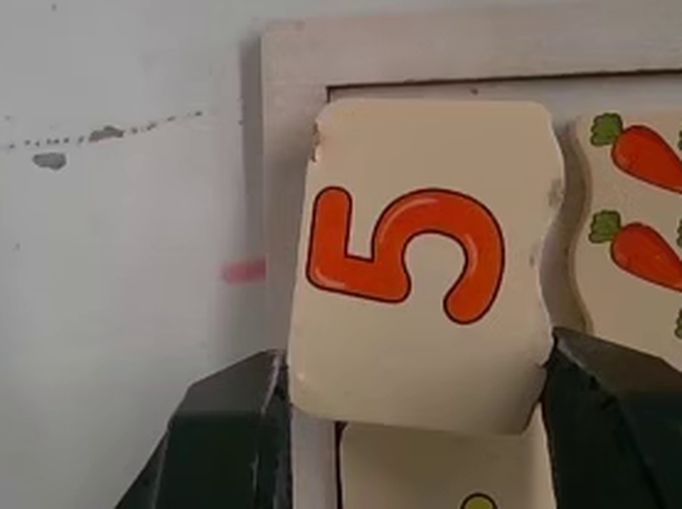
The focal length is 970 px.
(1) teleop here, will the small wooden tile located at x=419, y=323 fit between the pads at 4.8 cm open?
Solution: Yes.
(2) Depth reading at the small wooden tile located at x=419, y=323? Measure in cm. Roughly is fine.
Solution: That's 10 cm.
